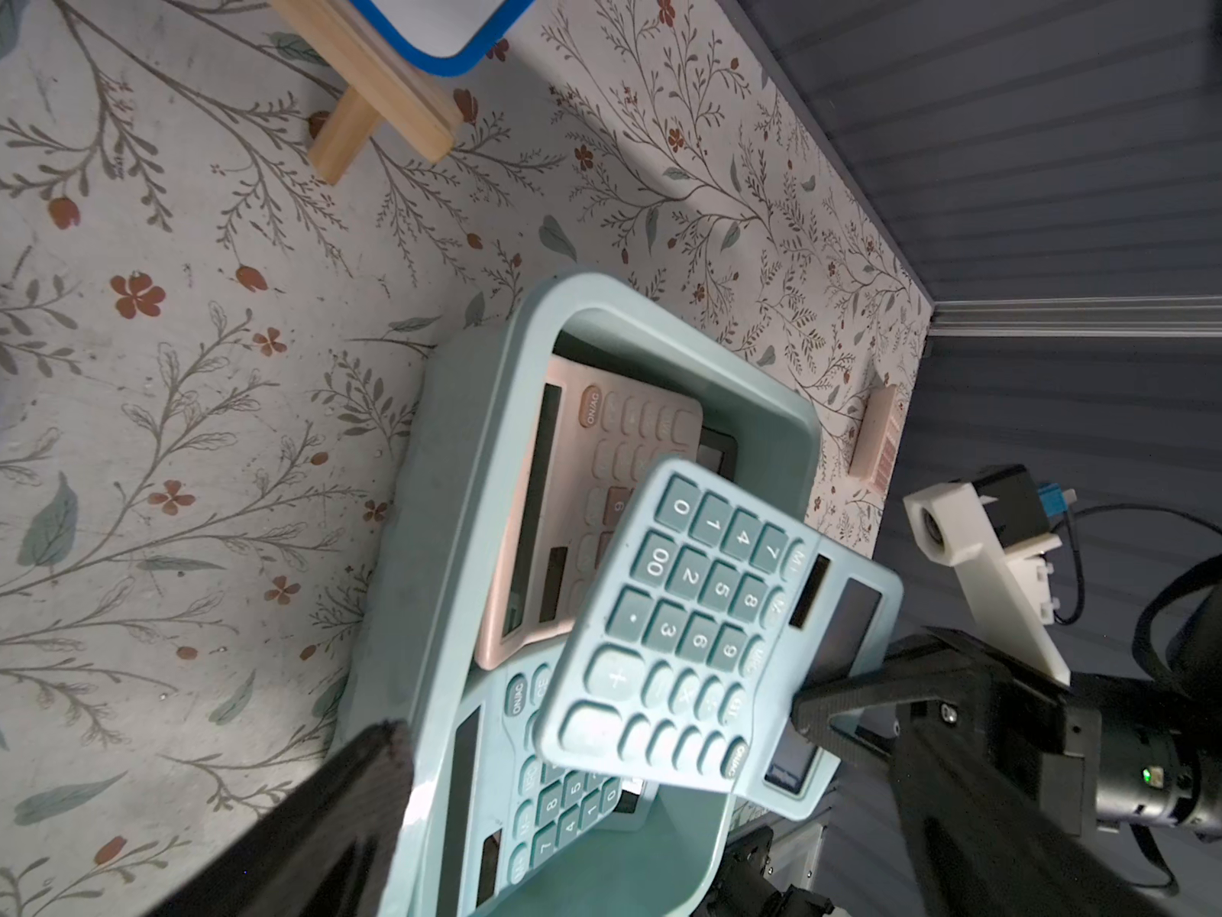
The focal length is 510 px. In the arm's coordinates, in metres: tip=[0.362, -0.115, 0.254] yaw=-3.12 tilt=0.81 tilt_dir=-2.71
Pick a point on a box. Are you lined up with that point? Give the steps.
Box: at (459, 509)
Going straight down, the gripper lands at: (322, 503)
Error right in the image ≈ 0.012 m
Error up in the image ≈ 0.021 m
Image right, in the arm's axes = (cos(yaw), sin(yaw)) = (cos(-3.12), sin(-3.12)) = (-1.000, -0.022)
Image up, in the arm's axes = (-sin(yaw), cos(yaw)) = (0.022, -1.000)
Move = error right × image right + error up × image up = 0.012 × (-1.000, -0.022) + 0.021 × (0.022, -1.000) = (-0.012, -0.021) m
Target = tip + move = (0.362, -0.115) + (-0.012, -0.021) = (0.350, -0.136) m
Length of the move = √((-0.012)² + (-0.021)²) = 0.024 m
Lined up (within 0.02 m)? 0.024 ≥ 0.02, so no
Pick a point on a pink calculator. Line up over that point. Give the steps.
Pink calculator: at (595, 476)
Going straight down, the gripper lands at: (322, 503)
Error right in the image ≈ 0.086 m
Error up in the image ≈ 0.016 m
Image right, in the arm's axes = (cos(yaw), sin(yaw)) = (cos(-3.12), sin(-3.12)) = (-1.000, -0.022)
Image up, in the arm's axes = (-sin(yaw), cos(yaw)) = (0.022, -1.000)
Move = error right × image right + error up × image up = 0.086 × (-1.000, -0.022) + 0.016 × (0.022, -1.000) = (-0.086, -0.018) m
Target = tip + move = (0.362, -0.115) + (-0.086, -0.018) = (0.276, -0.133) m
Length of the move = √((-0.086)² + (-0.018)²) = 0.088 m
Lined up already (within 0.02 m)? 0.088 ≥ 0.02, so no
